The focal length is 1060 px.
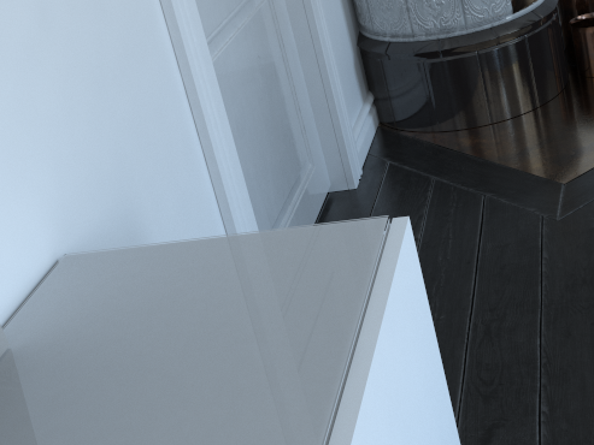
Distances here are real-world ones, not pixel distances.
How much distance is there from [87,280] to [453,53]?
7828mm

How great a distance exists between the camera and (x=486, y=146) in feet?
11.5

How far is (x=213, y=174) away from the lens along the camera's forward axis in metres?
2.32

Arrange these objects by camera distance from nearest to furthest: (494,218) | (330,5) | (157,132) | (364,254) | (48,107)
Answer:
1. (48,107)
2. (157,132)
3. (494,218)
4. (330,5)
5. (364,254)

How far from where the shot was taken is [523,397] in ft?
7.54

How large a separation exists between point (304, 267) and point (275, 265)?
0.29 meters

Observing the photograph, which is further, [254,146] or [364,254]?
[364,254]

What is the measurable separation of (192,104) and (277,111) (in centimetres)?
77

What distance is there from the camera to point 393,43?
3641mm

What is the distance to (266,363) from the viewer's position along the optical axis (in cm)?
1039

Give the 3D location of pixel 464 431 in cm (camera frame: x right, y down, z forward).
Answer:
(35, 42, 225)

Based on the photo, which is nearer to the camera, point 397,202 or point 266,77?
point 266,77

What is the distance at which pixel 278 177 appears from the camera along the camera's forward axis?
295 centimetres

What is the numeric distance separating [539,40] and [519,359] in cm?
155

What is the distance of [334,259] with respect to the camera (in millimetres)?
10799

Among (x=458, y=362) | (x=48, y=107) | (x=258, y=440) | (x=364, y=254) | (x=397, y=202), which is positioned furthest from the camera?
(x=364, y=254)

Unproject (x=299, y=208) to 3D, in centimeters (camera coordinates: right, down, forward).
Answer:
(1, -4, 310)

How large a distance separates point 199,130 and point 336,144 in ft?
3.81

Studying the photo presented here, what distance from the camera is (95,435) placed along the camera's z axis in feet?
33.0

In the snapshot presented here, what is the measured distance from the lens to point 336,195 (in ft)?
11.3

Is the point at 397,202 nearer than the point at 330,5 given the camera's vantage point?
Yes

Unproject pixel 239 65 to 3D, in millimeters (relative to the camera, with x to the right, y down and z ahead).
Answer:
(-151, -407, 2737)

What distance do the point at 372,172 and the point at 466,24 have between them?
0.60 m
